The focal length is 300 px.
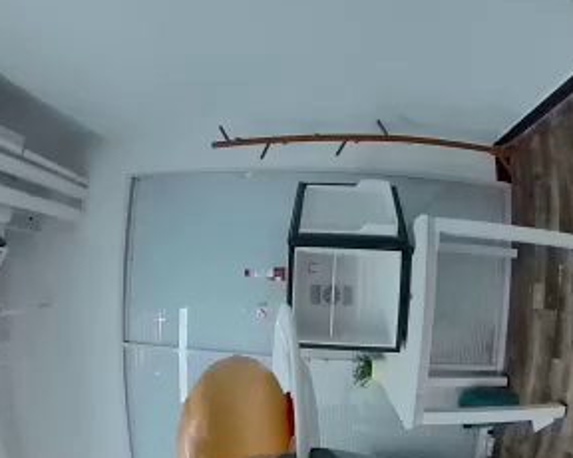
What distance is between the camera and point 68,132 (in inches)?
71.35

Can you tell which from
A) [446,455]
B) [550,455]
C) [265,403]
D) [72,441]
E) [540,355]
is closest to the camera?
[265,403]

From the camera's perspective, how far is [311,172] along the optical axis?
1.730m

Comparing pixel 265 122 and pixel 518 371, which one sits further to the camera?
pixel 265 122

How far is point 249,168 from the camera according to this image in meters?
1.769

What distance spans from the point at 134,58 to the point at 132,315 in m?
1.397

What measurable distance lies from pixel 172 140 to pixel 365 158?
116.8 centimetres

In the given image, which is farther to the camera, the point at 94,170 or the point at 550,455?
the point at 94,170

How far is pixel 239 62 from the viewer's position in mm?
1271

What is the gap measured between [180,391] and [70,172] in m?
1.525

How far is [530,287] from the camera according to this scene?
1.252 meters

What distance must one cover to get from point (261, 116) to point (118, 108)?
0.799 metres

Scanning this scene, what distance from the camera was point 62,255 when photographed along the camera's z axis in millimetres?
1844

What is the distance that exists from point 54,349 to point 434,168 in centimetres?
275.5

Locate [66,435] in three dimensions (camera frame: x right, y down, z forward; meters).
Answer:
(-1.699, 1.417, 1.633)

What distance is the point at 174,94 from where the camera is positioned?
1.500 meters

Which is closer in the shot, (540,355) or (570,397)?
(570,397)

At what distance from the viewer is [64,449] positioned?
63.60 inches

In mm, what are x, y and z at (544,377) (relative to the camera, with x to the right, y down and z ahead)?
(1209, 629, 995)

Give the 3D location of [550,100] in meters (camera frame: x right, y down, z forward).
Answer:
(1.185, -0.670, 1.109)

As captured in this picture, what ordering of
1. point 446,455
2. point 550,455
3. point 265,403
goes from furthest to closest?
point 446,455
point 550,455
point 265,403

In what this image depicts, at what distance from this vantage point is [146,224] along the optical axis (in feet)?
5.952

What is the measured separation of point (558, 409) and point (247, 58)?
6.400 ft
